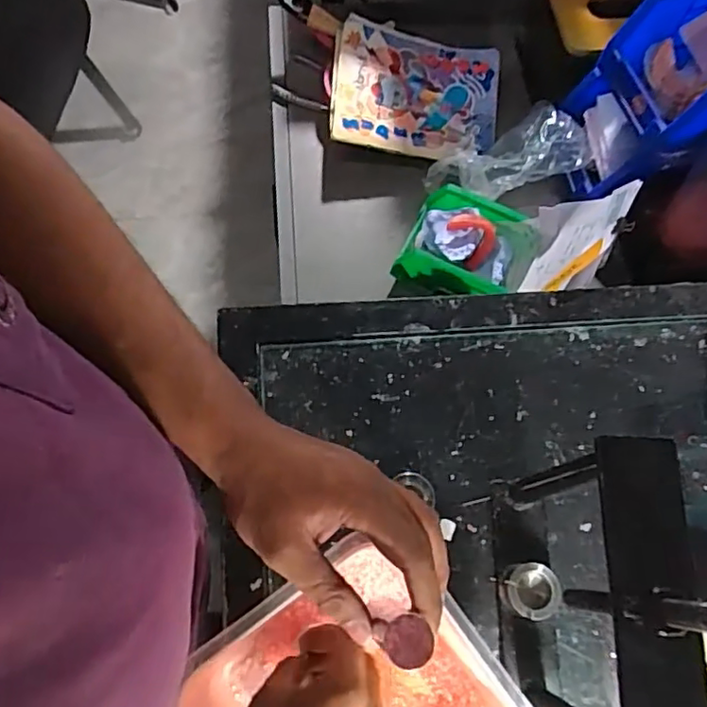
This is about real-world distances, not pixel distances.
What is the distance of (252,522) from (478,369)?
250 mm

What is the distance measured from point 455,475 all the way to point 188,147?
4.118 feet

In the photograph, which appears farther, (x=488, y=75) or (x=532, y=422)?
(x=488, y=75)

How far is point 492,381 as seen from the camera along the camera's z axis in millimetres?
503

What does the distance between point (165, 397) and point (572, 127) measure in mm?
582

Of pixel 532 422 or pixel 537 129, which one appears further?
pixel 537 129

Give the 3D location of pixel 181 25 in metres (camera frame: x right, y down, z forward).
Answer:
(-0.437, -0.833, 1.549)

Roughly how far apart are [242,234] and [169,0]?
69.7cm

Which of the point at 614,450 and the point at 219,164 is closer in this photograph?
the point at 614,450

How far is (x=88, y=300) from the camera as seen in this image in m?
0.317

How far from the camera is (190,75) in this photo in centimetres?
147.7

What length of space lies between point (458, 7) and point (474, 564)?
0.722m

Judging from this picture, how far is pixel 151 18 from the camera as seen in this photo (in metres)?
1.568

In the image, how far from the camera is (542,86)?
33.80 inches

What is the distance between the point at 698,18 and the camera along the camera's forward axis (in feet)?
1.879

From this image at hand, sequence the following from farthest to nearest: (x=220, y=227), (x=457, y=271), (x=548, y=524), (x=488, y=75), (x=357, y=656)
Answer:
(x=220, y=227), (x=488, y=75), (x=457, y=271), (x=548, y=524), (x=357, y=656)

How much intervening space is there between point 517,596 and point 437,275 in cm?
35.5

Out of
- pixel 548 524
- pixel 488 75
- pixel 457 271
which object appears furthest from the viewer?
pixel 488 75

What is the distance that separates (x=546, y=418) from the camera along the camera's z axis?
1.625 ft

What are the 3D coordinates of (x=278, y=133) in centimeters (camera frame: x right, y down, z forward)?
(-9.9, -28.8, 80.1)

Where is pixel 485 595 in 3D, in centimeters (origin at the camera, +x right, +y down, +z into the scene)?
(9.8, 18.0, 45.5)

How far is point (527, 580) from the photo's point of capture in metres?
0.446

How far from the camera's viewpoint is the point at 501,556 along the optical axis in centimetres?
46.2
